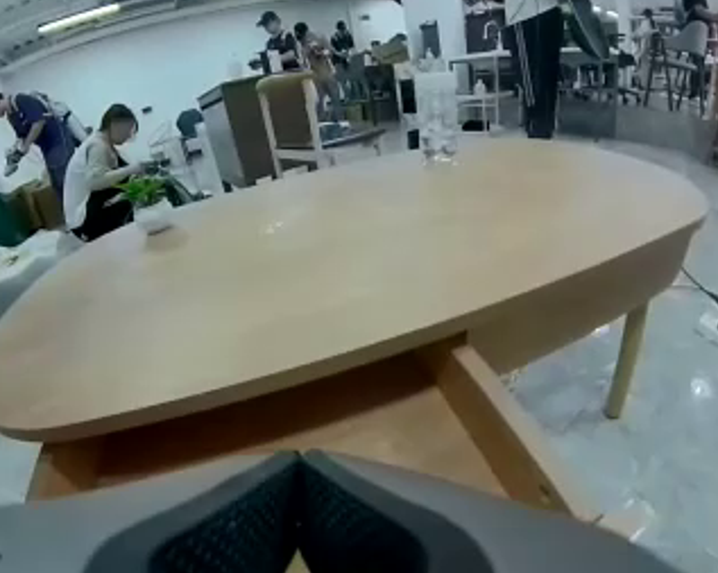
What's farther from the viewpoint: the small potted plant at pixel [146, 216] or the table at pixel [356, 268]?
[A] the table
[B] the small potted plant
[B]
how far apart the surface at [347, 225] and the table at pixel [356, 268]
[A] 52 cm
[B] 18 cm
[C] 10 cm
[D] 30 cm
[C]
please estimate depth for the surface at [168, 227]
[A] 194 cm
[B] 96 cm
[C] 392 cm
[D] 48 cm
[D]
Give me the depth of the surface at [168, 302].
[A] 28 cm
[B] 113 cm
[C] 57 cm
[A]
